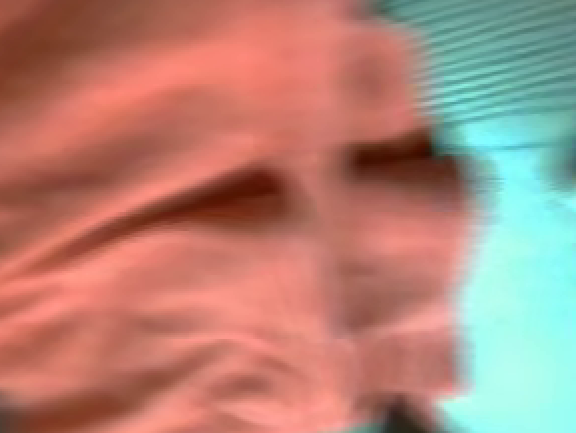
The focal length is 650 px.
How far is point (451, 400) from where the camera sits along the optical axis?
0.782 feet

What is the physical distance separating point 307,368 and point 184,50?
0.112 m

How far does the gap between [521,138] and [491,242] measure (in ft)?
0.111

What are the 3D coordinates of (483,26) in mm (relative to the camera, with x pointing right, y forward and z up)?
(47, 167, 47)

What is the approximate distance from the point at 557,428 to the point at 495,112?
13.8 centimetres

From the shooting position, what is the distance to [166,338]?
7.55 inches

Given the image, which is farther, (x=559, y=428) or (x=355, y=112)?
(x=559, y=428)

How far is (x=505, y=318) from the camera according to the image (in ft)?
0.733

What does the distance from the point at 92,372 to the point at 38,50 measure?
0.100m

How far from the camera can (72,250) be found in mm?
170

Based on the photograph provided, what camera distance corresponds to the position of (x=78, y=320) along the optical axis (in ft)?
0.595

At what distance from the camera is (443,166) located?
7.25 inches

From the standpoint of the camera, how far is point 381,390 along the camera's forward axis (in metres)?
0.225

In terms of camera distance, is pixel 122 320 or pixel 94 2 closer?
pixel 94 2

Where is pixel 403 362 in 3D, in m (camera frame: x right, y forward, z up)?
(0.036, 0.220, -0.047)

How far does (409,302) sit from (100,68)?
4.59 inches

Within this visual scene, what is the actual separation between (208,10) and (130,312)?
3.49 inches

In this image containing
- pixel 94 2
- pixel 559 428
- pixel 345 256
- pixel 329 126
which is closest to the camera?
pixel 94 2

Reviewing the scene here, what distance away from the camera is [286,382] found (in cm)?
21.3

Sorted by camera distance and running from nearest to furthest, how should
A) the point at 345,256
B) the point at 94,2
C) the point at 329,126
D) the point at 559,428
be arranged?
the point at 94,2
the point at 329,126
the point at 345,256
the point at 559,428

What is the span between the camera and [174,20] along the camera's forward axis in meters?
0.143

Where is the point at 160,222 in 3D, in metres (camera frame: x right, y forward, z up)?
(-0.035, 0.172, -0.002)

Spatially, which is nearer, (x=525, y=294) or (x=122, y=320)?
(x=122, y=320)
